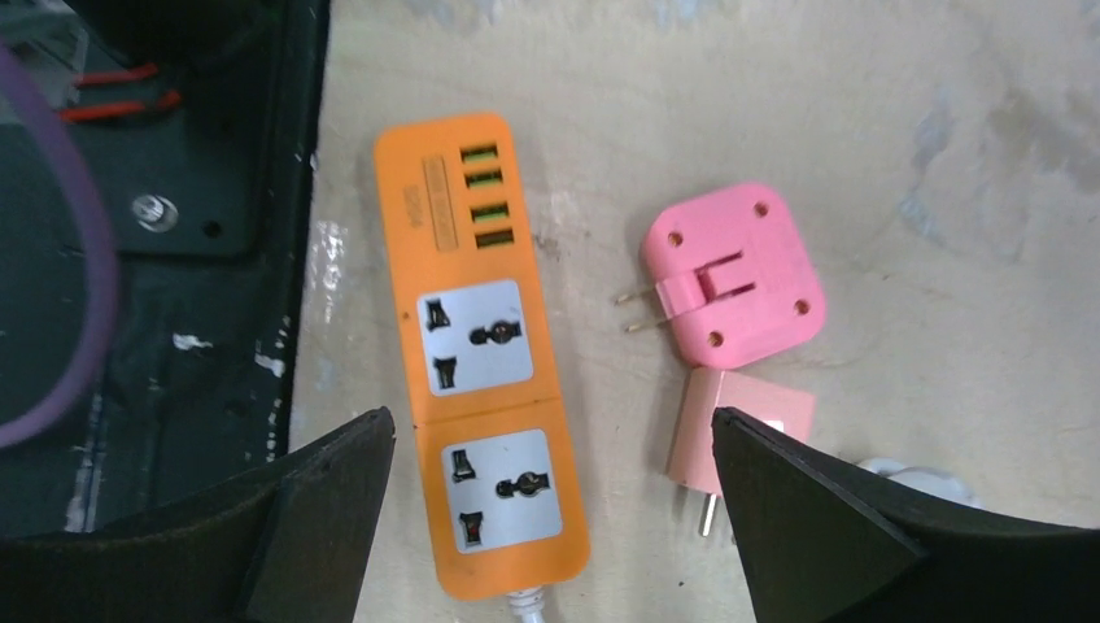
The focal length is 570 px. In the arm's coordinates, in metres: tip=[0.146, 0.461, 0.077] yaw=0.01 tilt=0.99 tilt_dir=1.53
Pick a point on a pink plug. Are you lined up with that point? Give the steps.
Pink plug: at (727, 260)
Spot straight below the gripper: (546, 419)
Offset right in the picture ≈ 0.070 m
Offset up in the picture ≈ 0.059 m
Picture right, in the arm's axes = (cos(yaw), sin(yaw)) = (cos(0.01), sin(0.01)) = (1.000, 0.010)
Picture up, in the arm's axes = (-sin(yaw), cos(yaw)) = (-0.010, 1.000)
Move = offset right × picture right + offset up × picture up = 0.070 × (1.000, 0.010) + 0.059 × (-0.010, 1.000) = (0.069, 0.060) m
Target = tip + move = (0.146, 0.461) + (0.069, 0.060) = (0.215, 0.521) m
Length of the move = √(0.069² + 0.060²) = 0.091 m
Lined up (within 0.02 m)? 0.091 ≥ 0.02, so no
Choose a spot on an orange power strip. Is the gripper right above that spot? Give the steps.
Orange power strip: at (494, 448)
Spot straight below the gripper: (546, 419)
Offset right in the picture ≈ -0.016 m
Offset up in the picture ≈ -0.009 m
Picture right, in the arm's axes = (cos(yaw), sin(yaw)) = (cos(0.01), sin(0.01)) = (1.000, 0.010)
Picture up, in the arm's axes = (-sin(yaw), cos(yaw)) = (-0.010, 1.000)
Move = offset right × picture right + offset up × picture up = -0.016 × (1.000, 0.010) + (-0.009) × (-0.010, 1.000) = (-0.016, -0.009) m
Target = tip + move = (0.146, 0.461) + (-0.016, -0.009) = (0.130, 0.452) m
Length of the move = √((-0.016)² + (-0.009)²) = 0.018 m
Lined up (within 0.02 m)? 0.018 < 0.02, so yes
